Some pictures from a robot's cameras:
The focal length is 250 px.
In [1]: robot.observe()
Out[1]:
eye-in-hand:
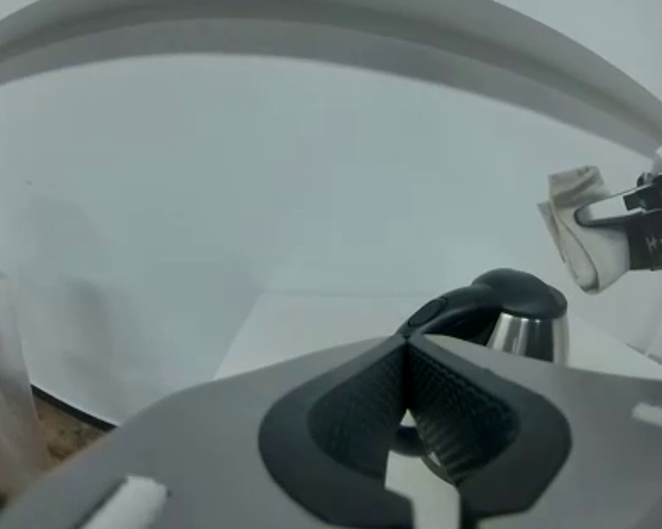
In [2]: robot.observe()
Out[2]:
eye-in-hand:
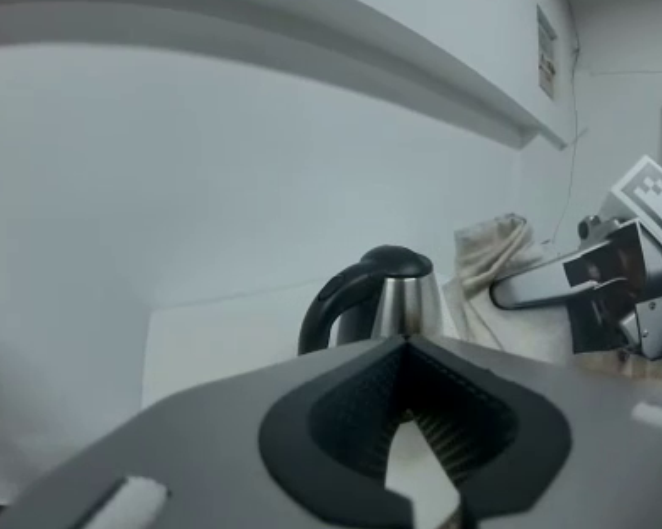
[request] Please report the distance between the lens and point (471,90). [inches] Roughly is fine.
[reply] It's about 29 inches away.
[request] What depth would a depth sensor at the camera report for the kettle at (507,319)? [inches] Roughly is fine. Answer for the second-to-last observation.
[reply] It's roughly 6 inches from the lens.
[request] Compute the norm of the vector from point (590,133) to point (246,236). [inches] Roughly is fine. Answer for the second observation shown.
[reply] My estimate is 85 inches.
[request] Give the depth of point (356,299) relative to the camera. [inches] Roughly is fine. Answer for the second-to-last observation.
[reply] 25 inches.
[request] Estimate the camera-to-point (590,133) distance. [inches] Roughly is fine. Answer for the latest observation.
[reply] It's about 40 inches away.
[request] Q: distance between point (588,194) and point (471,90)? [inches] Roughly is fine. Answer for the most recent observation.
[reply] About 53 inches, straight-line.
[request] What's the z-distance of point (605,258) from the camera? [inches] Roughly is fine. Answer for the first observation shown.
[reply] Somewhere near 7 inches.
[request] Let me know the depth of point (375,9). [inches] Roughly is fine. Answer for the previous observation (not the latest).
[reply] Looks like 16 inches.
